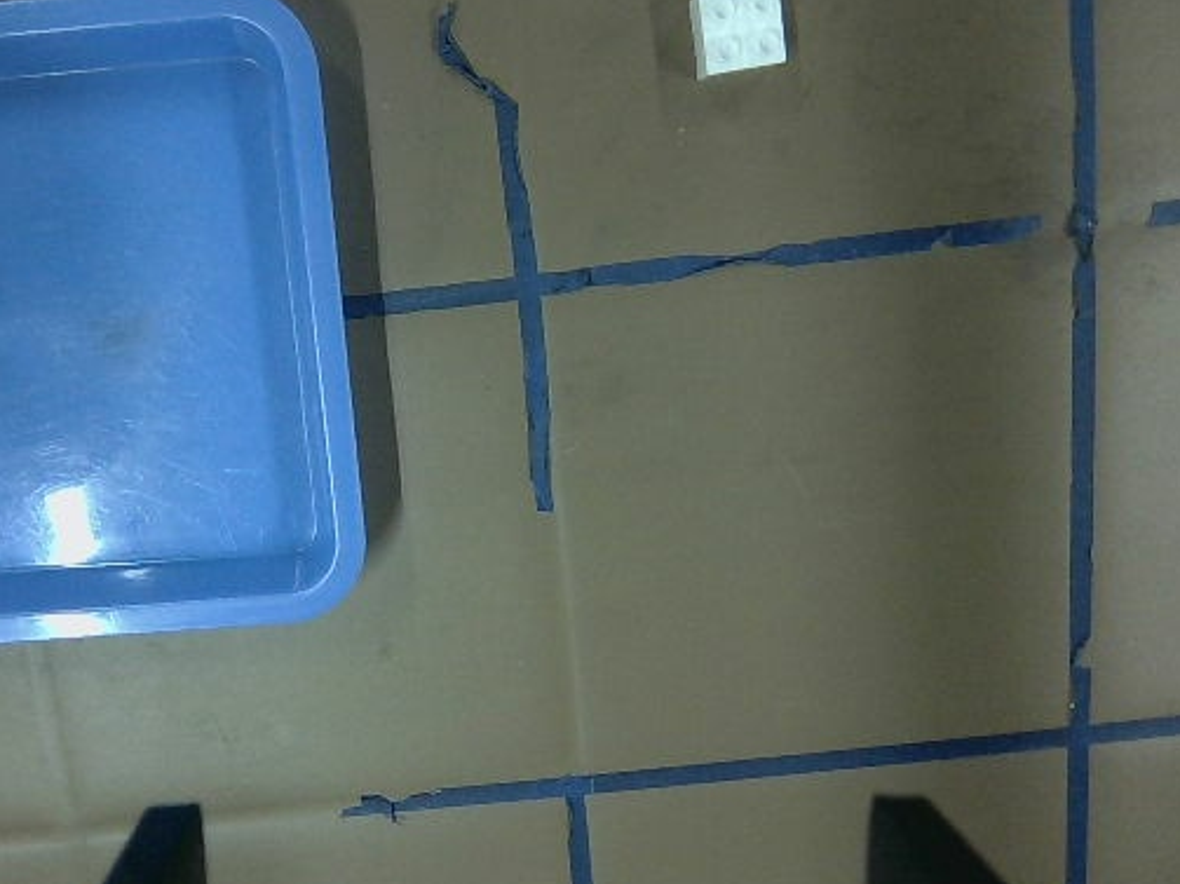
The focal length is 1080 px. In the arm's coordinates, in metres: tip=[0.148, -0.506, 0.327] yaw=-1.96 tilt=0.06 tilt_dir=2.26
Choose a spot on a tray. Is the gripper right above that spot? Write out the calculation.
Tray: at (24, 371)
Spot straight below the gripper: (499, 450)
Offset right in the picture: about -0.211 m
Offset up in the picture: about 0.040 m
Picture right, in the arm's axes = (cos(yaw), sin(yaw)) = (cos(-1.96), sin(-1.96)) = (-0.379, -0.925)
Picture up, in the arm's axes = (-sin(yaw), cos(yaw)) = (0.925, -0.379)
Move = offset right * picture right + offset up * picture up = -0.211 * (-0.379, -0.925) + 0.040 * (0.925, -0.379) = (0.117, 0.180) m
Target = tip + move = (0.148, -0.506) + (0.117, 0.180) = (0.265, -0.326) m
Length of the move = sqrt(0.117^2 + 0.180^2) = 0.215 m
Lined up (within 0.02 m)? 0.215 >= 0.02, so no
